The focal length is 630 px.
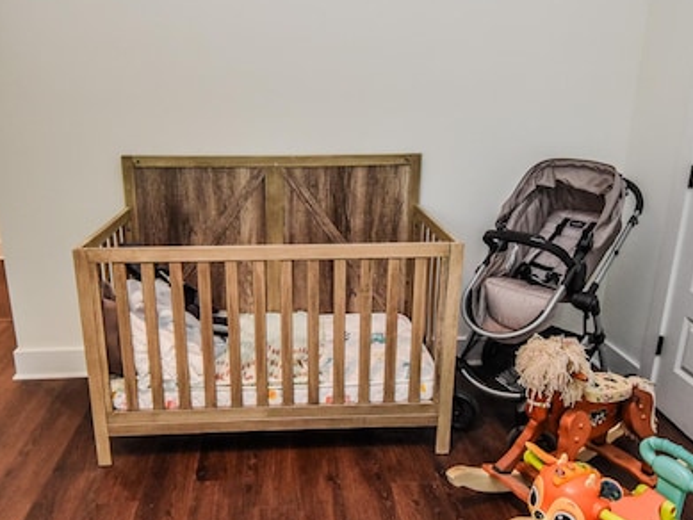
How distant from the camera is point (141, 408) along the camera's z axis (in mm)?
2395

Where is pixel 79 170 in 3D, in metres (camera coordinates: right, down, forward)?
(-1.25, -0.42, 2.87)

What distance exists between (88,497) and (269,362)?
2.78ft

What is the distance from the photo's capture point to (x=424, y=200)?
3.14 meters

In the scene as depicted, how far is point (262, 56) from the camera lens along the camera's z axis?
2.85 m

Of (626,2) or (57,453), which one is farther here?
(626,2)

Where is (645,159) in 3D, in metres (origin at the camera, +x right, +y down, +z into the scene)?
(1.38, -0.47, 3.00)

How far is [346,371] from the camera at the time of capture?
8.63 ft

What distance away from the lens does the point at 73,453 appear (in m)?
2.49

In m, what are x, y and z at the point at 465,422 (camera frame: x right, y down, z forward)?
(0.51, 0.71, 2.75)

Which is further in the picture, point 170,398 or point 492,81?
point 492,81

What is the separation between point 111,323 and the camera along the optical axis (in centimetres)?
237

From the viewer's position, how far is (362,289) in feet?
7.77

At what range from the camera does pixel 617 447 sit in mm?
2472

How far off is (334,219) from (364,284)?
2.59 feet

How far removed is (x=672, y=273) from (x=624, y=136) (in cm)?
75

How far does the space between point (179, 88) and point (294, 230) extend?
0.85m

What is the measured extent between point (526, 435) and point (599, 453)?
12.9 inches

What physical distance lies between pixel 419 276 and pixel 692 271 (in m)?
1.21

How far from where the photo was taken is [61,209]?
2.91 metres

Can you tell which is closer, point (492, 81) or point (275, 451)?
point (275, 451)
